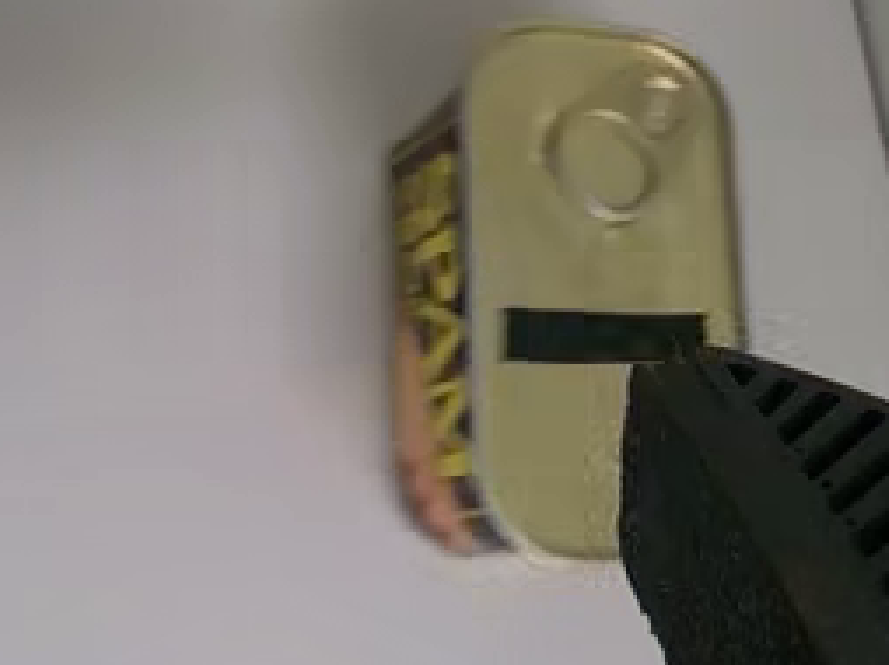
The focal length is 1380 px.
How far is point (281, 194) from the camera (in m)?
0.29
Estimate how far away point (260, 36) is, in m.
0.29
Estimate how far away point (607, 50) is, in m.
0.26
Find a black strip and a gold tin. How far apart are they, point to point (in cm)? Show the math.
Black strip: at (547, 341), depth ≈ 24.6 cm
Gold tin: at (565, 194), depth ≈ 25.2 cm
Offset across the image ≈ 2.7 cm
Depth offset = 25.2 - 24.6 = 0.6 cm
Total distance = sqrt(offset across the image^2 + depth offset^2) = sqrt(2.7^2 + 0.6^2) = 2.8 cm
